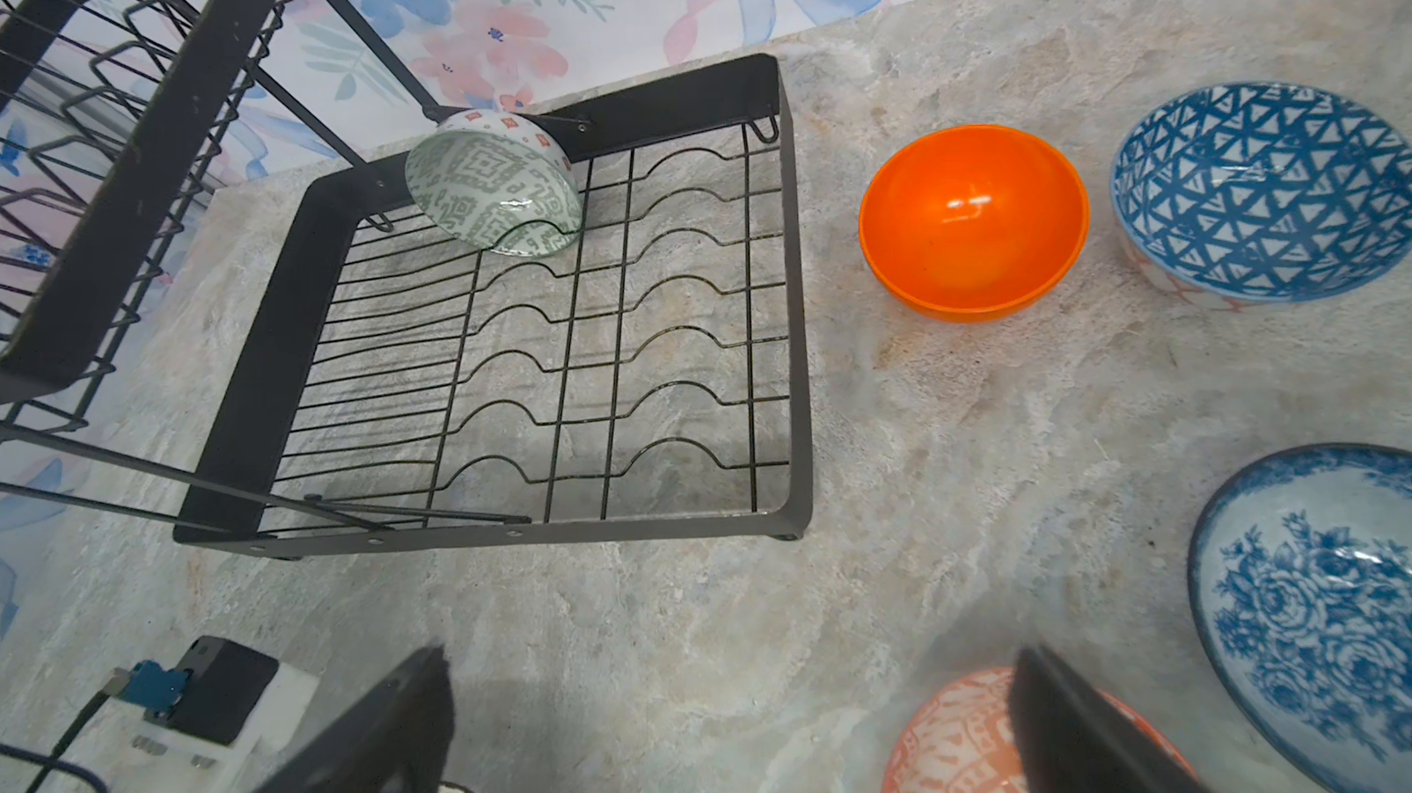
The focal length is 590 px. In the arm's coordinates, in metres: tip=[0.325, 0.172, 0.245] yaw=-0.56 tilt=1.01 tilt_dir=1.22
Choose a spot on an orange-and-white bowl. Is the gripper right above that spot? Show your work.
Orange-and-white bowl: at (946, 784)
Going straight down, the gripper lands at: (869, 689)
Error right in the picture ≈ 0.030 m
Error up in the picture ≈ -0.033 m
Picture right, in the arm's axes = (cos(yaw), sin(yaw)) = (cos(-0.56), sin(-0.56)) = (0.847, -0.531)
Picture up, in the arm's axes = (-sin(yaw), cos(yaw)) = (0.531, 0.847)
Move = error right × picture right + error up × picture up = 0.030 × (0.847, -0.531) + (-0.033) × (0.531, 0.847) = (0.008, -0.044) m
New position = tip + move = (0.325, 0.172) + (0.008, -0.044) = (0.333, 0.128) m
Distance to move = √(0.008² + (-0.044)²) = 0.045 m
Lined up (within 0.02 m)? 0.045 ≥ 0.02, so no
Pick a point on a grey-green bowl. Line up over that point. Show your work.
Grey-green bowl: at (493, 191)
Going straight down, the gripper lands at: (869, 689)
Error right in the picture ≈ -0.233 m
Error up in the picture ≈ 0.308 m
Picture right, in the arm's axes = (cos(yaw), sin(yaw)) = (cos(-0.56), sin(-0.56)) = (0.847, -0.531)
Picture up, in the arm's axes = (-sin(yaw), cos(yaw)) = (0.531, 0.847)
Move = error right × picture right + error up × picture up = -0.233 × (0.847, -0.531) + 0.308 × (0.531, 0.847) = (-0.034, 0.385) m
New position = tip + move = (0.325, 0.172) + (-0.034, 0.385) = (0.291, 0.557) m
Distance to move = √((-0.034)² + 0.385²) = 0.386 m
Lined up before the move (within 0.02 m)? 0.386 ≥ 0.02, so no
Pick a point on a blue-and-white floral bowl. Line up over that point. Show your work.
Blue-and-white floral bowl: at (1394, 639)
Going straight down, the gripper lands at: (869, 689)
Error right in the picture ≈ 0.206 m
Error up in the picture ≈ 0.016 m
Picture right, in the arm's axes = (cos(yaw), sin(yaw)) = (cos(-0.56), sin(-0.56)) = (0.847, -0.531)
Picture up, in the arm's axes = (-sin(yaw), cos(yaw)) = (0.531, 0.847)
Move = error right × picture right + error up × picture up = 0.206 × (0.847, -0.531) + 0.016 × (0.531, 0.847) = (0.183, -0.096) m
New position = tip + move = (0.325, 0.172) + (0.183, -0.096) = (0.508, 0.076) m
Distance to move = √(0.183² + (-0.096)²) = 0.207 m
Lined up before the move (within 0.02 m)? 0.207 ≥ 0.02, so no
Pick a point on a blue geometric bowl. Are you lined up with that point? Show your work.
Blue geometric bowl: at (1265, 191)
Going straight down, the gripper lands at: (869, 689)
Error right in the picture ≈ 0.233 m
Error up in the picture ≈ 0.213 m
Picture right, in the arm's axes = (cos(yaw), sin(yaw)) = (cos(-0.56), sin(-0.56)) = (0.847, -0.531)
Picture up, in the arm's axes = (-sin(yaw), cos(yaw)) = (0.531, 0.847)
Move = error right × picture right + error up × picture up = 0.233 × (0.847, -0.531) + 0.213 × (0.531, 0.847) = (0.310, 0.057) m
New position = tip + move = (0.325, 0.172) + (0.310, 0.057) = (0.635, 0.229) m
Distance to move = √(0.310² + 0.057²) = 0.315 m
Lined up (within 0.02 m)? 0.315 ≥ 0.02, so no
